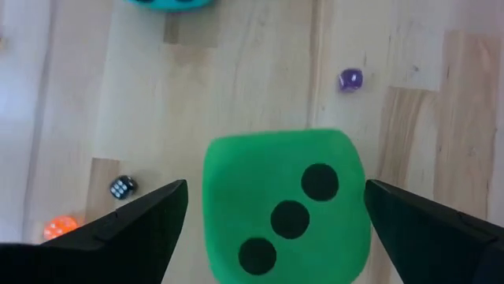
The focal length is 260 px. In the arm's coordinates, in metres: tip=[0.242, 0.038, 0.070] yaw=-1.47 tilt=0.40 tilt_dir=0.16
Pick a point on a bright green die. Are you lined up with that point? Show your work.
Bright green die: pixel (287, 226)
Spot straight below the gripper: (277, 188)
Offset right in the picture ≈ 0.004 m
Offset up in the picture ≈ -0.017 m
Picture right, in the arm's axes = (cos(yaw), sin(yaw)) = (cos(-1.47), sin(-1.47)) = (0.101, -0.995)
Picture up, in the arm's axes = (-sin(yaw), cos(yaw)) = (0.995, 0.101)
Move = offset right × picture right + offset up × picture up = 0.004 × (0.101, -0.995) + (-0.017) × (0.995, 0.101) = (-0.017, -0.006) m
New position = tip + move = (0.242, 0.038) + (-0.017, -0.006) = (0.225, 0.032) m
Length of the move = √((-0.017)² + (-0.006)²) = 0.018 m
Lined up (within 0.02 m)? 0.018 < 0.02, so yes
